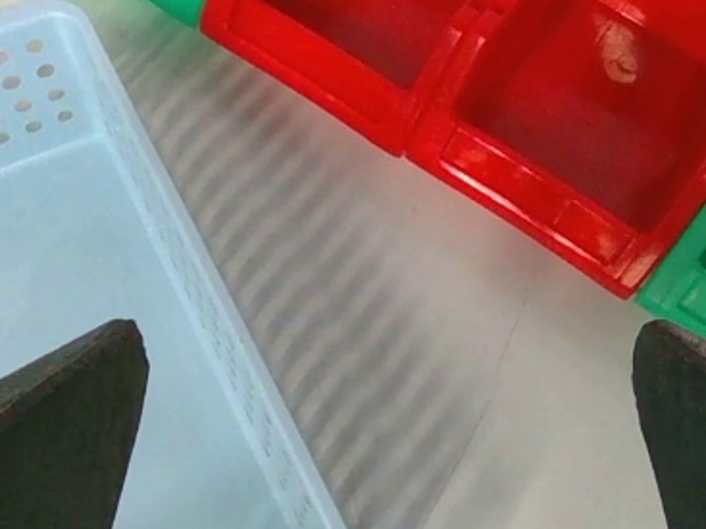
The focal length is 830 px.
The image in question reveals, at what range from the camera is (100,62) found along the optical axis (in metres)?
0.32

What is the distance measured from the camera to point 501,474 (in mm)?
351

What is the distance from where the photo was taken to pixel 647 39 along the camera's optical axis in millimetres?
449

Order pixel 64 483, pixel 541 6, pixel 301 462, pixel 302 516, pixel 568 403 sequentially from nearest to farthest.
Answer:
pixel 64 483, pixel 301 462, pixel 302 516, pixel 568 403, pixel 541 6

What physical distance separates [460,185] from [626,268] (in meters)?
0.08

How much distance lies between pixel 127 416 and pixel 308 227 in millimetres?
255

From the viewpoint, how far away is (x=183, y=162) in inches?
15.90

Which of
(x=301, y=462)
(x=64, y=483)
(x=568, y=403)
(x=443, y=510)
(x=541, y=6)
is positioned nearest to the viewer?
(x=64, y=483)

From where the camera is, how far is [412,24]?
0.44 meters

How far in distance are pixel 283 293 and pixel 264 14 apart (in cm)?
13.0

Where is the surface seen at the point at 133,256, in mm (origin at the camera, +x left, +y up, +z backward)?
(99, 4, -378)

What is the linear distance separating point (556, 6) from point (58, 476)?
0.40 metres

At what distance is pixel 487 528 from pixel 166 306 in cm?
16.7

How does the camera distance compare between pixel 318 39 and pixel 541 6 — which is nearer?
pixel 318 39

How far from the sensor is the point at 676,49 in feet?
1.47

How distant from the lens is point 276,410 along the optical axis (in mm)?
272

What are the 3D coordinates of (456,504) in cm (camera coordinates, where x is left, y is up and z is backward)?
(-4.4, -10.0, -34.5)

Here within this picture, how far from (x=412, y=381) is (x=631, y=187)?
15.2 cm

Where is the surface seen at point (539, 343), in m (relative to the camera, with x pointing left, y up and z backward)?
(-0.086, -0.036, -0.378)

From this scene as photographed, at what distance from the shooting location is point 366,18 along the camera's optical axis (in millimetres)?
443

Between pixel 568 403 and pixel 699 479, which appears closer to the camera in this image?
pixel 699 479

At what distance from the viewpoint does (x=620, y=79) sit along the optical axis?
43.7 cm

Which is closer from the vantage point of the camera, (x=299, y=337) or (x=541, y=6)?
(x=299, y=337)
